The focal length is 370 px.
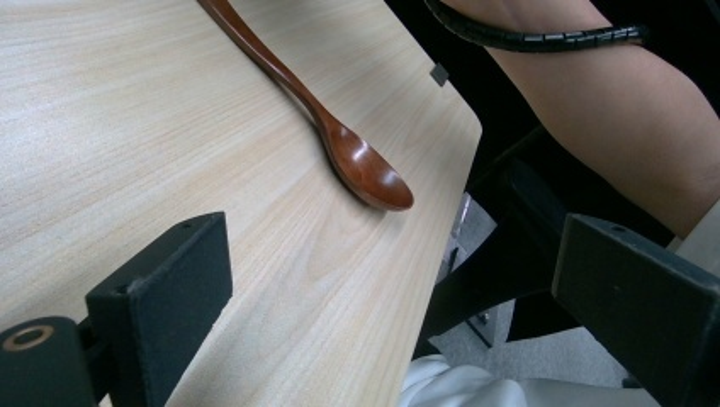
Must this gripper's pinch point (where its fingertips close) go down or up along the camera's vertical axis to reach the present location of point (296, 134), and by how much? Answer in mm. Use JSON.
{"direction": "up", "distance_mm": 47}

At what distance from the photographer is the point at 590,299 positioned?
0.085m

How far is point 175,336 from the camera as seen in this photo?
70mm

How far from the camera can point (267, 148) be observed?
19.2 centimetres

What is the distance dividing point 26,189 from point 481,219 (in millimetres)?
1736

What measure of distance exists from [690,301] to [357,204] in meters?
0.167

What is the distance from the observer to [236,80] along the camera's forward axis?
0.658ft

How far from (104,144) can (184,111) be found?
1.59 inches

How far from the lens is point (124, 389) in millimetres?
61

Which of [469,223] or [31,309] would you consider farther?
[469,223]

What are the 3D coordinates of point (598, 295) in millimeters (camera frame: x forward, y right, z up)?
(83, 54, -21)

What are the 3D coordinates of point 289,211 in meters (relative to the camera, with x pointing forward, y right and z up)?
(0.181, -0.035, -0.004)

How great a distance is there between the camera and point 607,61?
0.227 metres

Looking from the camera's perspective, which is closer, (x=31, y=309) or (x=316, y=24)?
(x=31, y=309)

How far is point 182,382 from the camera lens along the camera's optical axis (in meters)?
0.117

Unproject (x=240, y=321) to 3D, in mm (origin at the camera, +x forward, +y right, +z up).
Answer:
(139, -45, -44)

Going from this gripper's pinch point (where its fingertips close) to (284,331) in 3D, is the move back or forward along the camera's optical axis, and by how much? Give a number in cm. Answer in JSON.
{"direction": "forward", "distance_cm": 3.6}

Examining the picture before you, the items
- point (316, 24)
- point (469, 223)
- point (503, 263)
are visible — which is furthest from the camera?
point (469, 223)

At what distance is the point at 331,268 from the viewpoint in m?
0.182

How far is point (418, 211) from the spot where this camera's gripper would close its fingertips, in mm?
149

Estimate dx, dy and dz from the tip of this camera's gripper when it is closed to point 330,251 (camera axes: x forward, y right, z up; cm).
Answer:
(7.2, -2.5, -1.7)

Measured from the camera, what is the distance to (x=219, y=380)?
0.125m

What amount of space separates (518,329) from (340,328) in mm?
1042

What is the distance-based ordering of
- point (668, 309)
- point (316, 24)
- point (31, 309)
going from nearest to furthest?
point (668, 309) → point (31, 309) → point (316, 24)

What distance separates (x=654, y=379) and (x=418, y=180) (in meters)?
0.218

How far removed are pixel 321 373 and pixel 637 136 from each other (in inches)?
9.87
